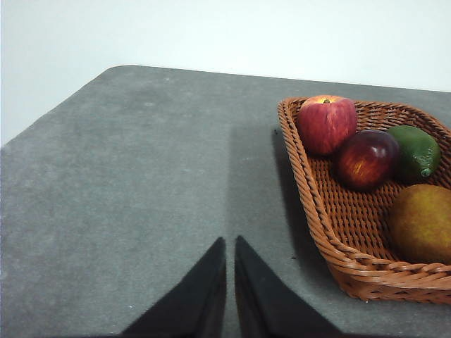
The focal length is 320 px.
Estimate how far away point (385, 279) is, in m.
0.195
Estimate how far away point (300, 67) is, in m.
0.705
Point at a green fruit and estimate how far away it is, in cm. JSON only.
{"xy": [418, 148], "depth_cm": 33.8}
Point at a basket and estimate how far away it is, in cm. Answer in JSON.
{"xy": [347, 220], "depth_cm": 30.9}
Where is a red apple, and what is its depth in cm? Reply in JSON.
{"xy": [326, 122], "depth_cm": 36.2}
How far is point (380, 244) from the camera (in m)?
0.284
